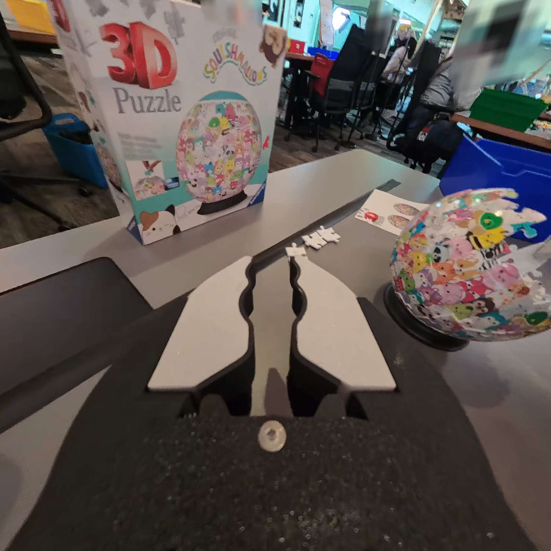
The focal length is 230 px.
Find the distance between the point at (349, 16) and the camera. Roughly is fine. Approx. 318 centimetres
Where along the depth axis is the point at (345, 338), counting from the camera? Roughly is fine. Approx. 8 centimetres
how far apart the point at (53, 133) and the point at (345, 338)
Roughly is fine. Approx. 210 centimetres
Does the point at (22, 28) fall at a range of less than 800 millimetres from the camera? No
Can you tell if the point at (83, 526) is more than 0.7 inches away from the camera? Yes
